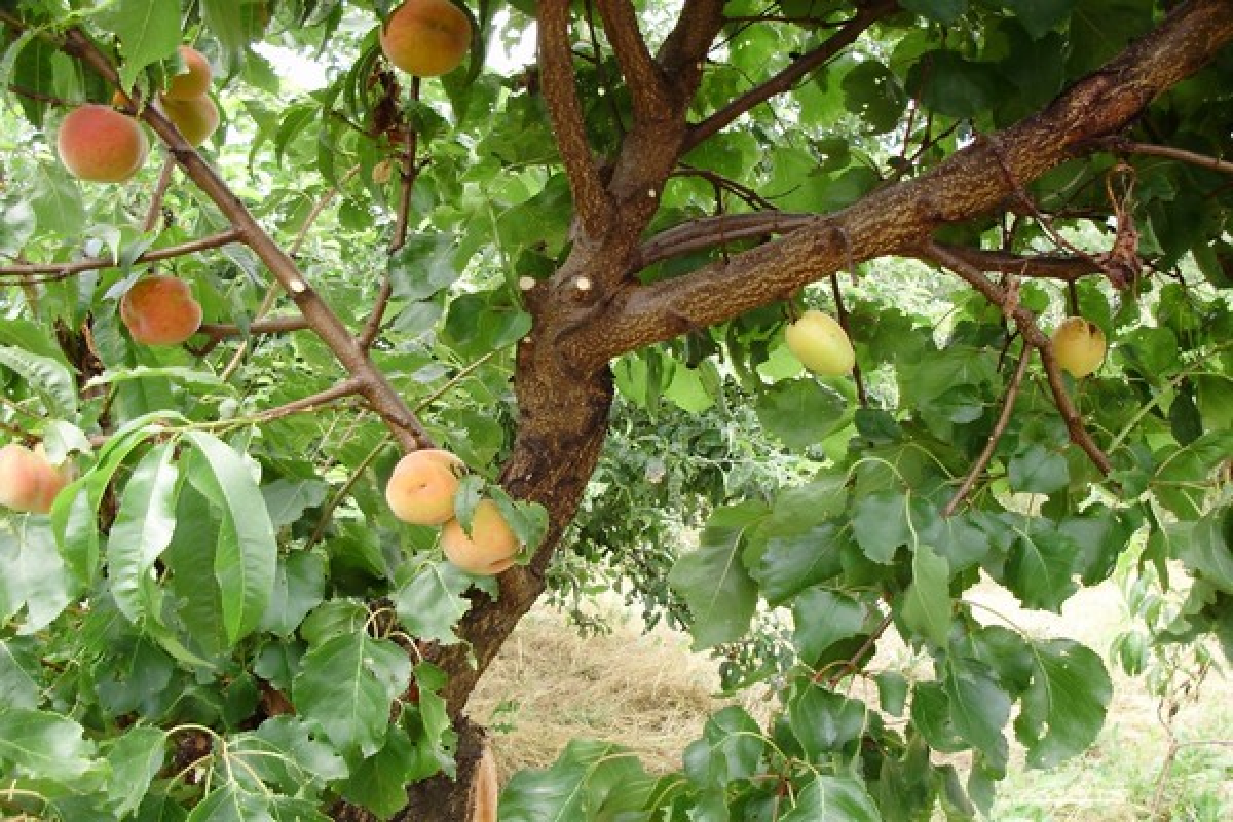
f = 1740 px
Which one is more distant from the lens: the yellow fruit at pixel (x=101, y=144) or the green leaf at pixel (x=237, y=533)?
The yellow fruit

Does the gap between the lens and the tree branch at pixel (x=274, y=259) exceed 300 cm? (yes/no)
No

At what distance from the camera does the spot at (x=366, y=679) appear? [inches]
47.7 in

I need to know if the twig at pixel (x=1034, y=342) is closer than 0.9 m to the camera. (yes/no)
No

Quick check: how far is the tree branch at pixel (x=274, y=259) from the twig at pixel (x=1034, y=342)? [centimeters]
57.1 cm

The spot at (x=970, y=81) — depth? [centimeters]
135.3 cm

